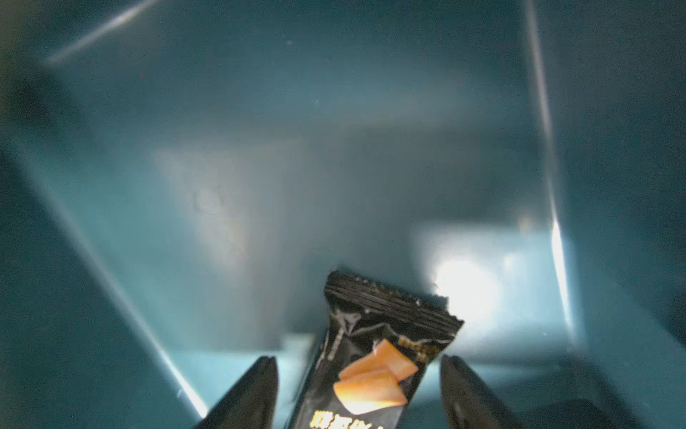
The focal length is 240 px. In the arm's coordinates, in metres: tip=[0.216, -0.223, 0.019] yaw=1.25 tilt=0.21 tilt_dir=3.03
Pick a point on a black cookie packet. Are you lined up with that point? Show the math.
Black cookie packet: at (389, 333)
Where the gripper would land: (349, 356)
Offset right in the picture ≈ 0.016 m
Offset up in the picture ≈ 0.010 m
Picture right, in the arm's axes = (cos(yaw), sin(yaw)) = (cos(1.25), sin(1.25)) = (0.315, 0.949)
Picture up, in the arm's axes = (-sin(yaw), cos(yaw)) = (-0.949, 0.315)
Move = offset right × picture right + offset up × picture up = 0.016 × (0.315, 0.949) + 0.010 × (-0.949, 0.315) = (-0.004, 0.018) m
Target = tip + move = (0.216, -0.223) + (-0.004, 0.018) = (0.212, -0.205) m
Length of the move = √((-0.004)² + 0.018²) = 0.018 m
Lined up (within 0.02 m)? 0.018 < 0.02, so yes
